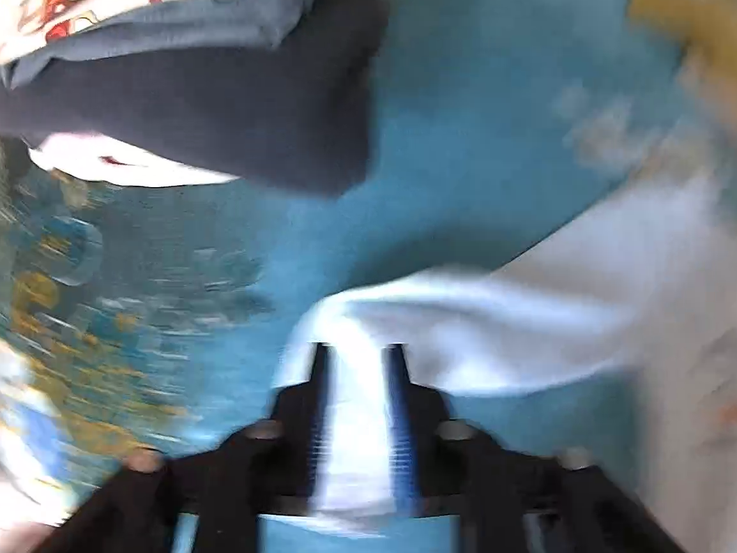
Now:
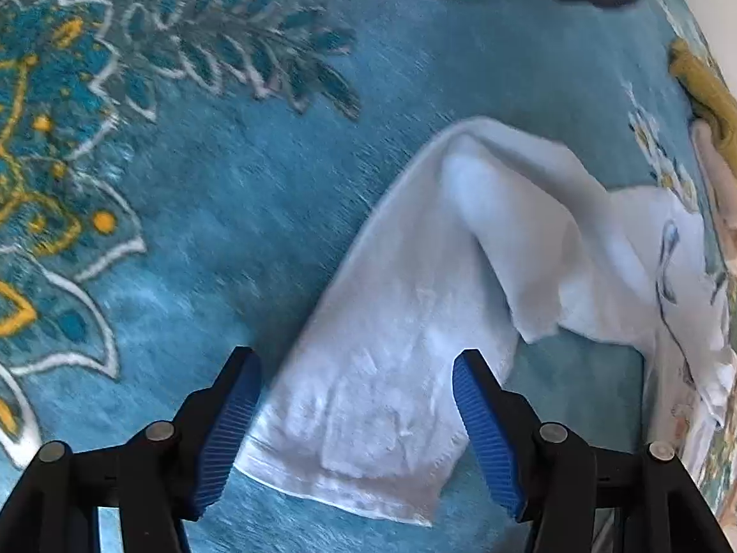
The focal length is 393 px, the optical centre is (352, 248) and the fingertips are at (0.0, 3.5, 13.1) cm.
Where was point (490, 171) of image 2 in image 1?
[356, 324]
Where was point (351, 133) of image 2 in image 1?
[277, 325]
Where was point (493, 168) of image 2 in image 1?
[360, 321]
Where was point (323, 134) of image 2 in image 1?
[261, 334]
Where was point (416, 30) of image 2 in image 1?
[305, 228]
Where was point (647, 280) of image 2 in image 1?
[602, 308]
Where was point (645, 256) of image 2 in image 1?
[598, 286]
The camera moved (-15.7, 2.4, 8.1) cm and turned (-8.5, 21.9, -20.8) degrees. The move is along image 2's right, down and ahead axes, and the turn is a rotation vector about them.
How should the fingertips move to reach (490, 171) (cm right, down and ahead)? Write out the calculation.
Match in image 1: (356, 324)
Lens distortion: small
Without the rotation = (356, 324) rotated by (8.5, -21.9, 20.8) degrees = (184, 237)
Parallax in x = 184 - 490 = -306 px
Pixels from centre = 184 - 352 = -168 px
Depth = (focal length · move right - pixels from centre · move ahead) / parallax = (393 · (-15.7) - (-168) · 8.1) / (-306) = (-6170.1 - (-1360.8)) / (-306) = -4809.3 / (-306) = 15.7 cm
Right of the camera ≈ 5.8 cm
Down from the camera ≈ -3.3 cm
From the fingertips = (right, down, depth) - fingertips = (5.8, -3.3, 15.7) - (0.0, 3.5, 13.1) = (5.8, -6.8, 2.6) cm
Between the fingers? no
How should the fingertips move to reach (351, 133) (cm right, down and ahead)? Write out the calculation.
Match in image 1: (277, 325)
Lens distortion: small
Without the rotation = (277, 325) rotated by (8.5, -21.9, 20.8) degrees = (89, 208)
Parallax in x = 89 - 351 = -262 px
Pixels from centre = 89 - 352 = -263 px
Depth = (focal length · move right - pixels from centre · move ahead) / parallax = (393 · (-15.7) - (-263) · 8.1) / (-262) = (-6170.1 - (-2130.3)) / (-262) = -4039.8 / (-262) = 15.4 cm
Right of the camera ≈ -0.1 cm
Down from the camera ≈ -4.7 cm
From the fingertips = (right, down, depth) - fingertips = (-0.1, -4.7, 15.4) - (0.0, 3.5, 13.1) = (-0.1, -8.2, 2.3) cm
Between the fingers? no
